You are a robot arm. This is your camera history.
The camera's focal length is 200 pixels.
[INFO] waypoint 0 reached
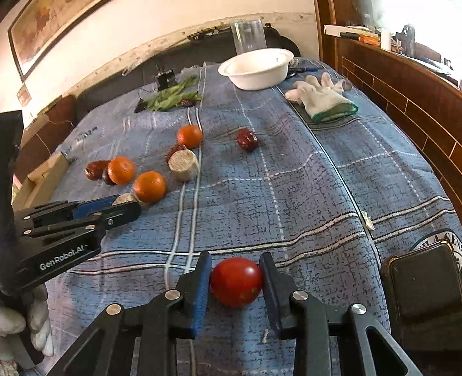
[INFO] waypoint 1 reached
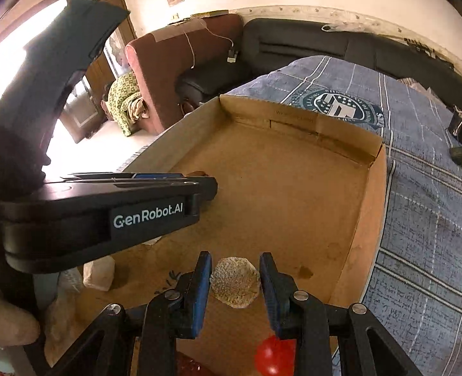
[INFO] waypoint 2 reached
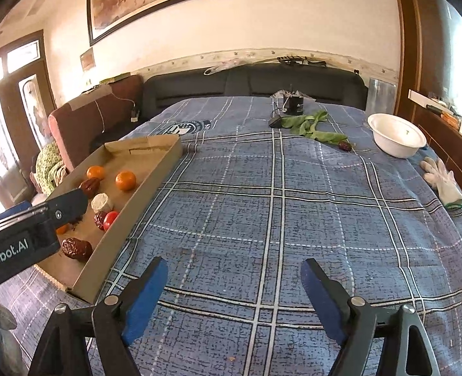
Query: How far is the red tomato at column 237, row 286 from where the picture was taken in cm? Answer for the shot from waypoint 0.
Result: 9.4
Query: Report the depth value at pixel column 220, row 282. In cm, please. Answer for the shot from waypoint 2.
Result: 15.9
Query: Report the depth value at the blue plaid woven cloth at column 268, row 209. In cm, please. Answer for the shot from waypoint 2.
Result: 22.8
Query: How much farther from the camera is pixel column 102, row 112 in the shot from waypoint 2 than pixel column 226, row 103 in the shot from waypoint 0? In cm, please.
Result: 95.8
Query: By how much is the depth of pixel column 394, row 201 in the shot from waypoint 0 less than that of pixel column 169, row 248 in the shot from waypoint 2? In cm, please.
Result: 6.6
